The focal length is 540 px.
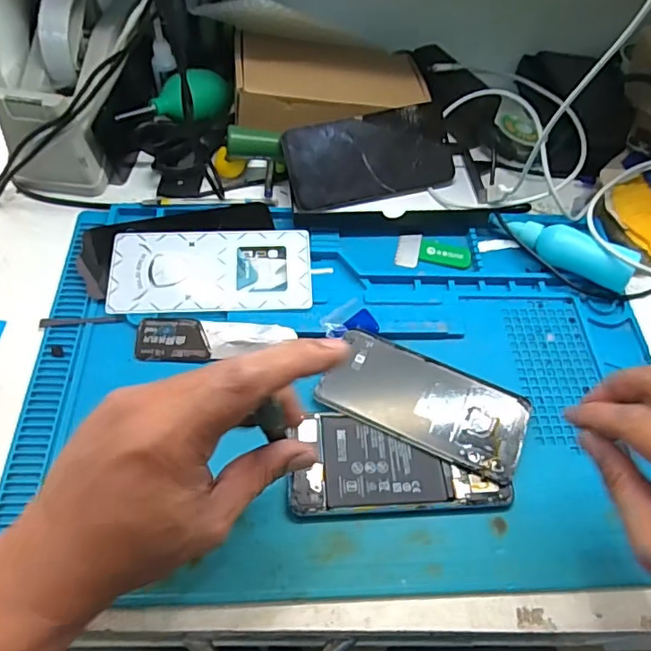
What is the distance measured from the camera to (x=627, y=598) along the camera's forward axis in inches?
13.27

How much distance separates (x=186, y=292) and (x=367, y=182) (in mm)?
192

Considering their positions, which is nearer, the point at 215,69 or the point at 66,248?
the point at 66,248

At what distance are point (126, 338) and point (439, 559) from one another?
275mm

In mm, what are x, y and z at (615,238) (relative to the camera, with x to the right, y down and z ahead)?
(268, -80, 493)

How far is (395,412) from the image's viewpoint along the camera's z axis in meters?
0.39

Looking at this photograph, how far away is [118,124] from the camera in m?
0.49

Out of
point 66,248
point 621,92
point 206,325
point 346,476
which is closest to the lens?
point 346,476

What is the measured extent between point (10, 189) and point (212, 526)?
39.2cm

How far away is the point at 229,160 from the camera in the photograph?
499mm

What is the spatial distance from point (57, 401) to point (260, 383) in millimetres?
227

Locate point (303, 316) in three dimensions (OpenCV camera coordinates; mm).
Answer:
(-17, -7, 428)

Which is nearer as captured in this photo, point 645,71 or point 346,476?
point 346,476

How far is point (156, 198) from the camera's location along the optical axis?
1.621 ft

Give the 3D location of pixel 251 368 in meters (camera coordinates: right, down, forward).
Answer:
(-0.031, 0.018, 0.228)

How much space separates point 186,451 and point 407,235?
1.080ft

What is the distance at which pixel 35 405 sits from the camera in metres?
0.38

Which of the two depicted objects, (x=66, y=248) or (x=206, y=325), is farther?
(x=66, y=248)

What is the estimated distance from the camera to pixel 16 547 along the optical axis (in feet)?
0.78

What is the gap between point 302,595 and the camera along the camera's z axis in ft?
1.06

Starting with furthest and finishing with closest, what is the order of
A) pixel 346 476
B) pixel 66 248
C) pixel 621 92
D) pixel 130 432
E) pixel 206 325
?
pixel 621 92
pixel 66 248
pixel 206 325
pixel 346 476
pixel 130 432

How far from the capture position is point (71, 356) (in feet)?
1.32

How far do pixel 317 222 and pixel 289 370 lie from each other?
0.27m
